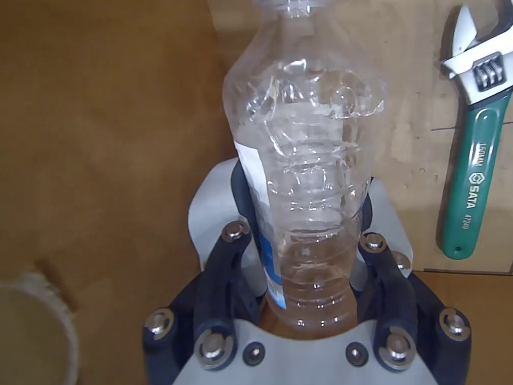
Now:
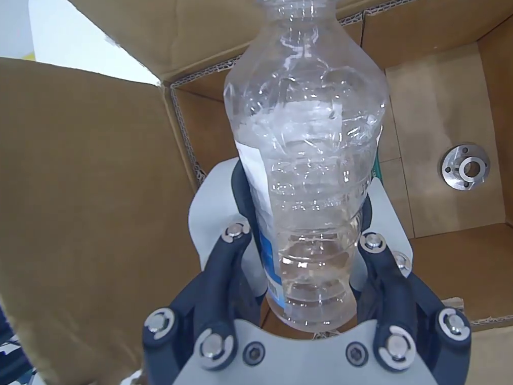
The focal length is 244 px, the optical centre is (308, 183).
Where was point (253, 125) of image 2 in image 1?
moved
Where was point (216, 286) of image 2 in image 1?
on the gripper
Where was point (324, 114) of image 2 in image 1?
moved
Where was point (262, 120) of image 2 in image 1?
moved
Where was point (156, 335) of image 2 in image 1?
on the gripper
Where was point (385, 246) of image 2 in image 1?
on the gripper
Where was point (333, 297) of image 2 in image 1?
moved
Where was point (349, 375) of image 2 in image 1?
on the gripper
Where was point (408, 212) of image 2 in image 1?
out of view
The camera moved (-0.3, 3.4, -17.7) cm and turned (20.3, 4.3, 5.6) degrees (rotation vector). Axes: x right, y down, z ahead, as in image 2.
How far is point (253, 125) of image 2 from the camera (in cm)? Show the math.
In image 1: it moved, so can't triangulate
Estimated depth: about 8.3 cm
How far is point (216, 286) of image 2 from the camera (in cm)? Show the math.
In image 1: it moves with the camera, so can't triangulate
Estimated depth: about 7.3 cm
